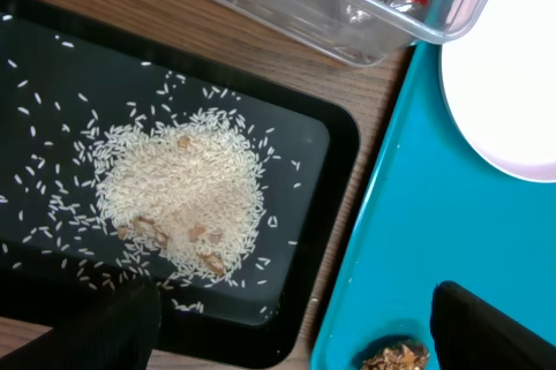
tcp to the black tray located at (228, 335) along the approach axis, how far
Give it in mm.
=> The black tray located at (228, 335) lies ahead of the gripper tips, along the gripper axis, by 120 millimetres.
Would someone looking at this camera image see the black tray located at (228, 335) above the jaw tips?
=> No.
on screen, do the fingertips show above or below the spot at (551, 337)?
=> In the photo, the fingertips are above the spot at (551, 337).
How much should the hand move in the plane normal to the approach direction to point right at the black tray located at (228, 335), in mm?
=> To center the black tray located at (228, 335) on the tool axis, the gripper moves 50 millimetres left and 162 millimetres down.
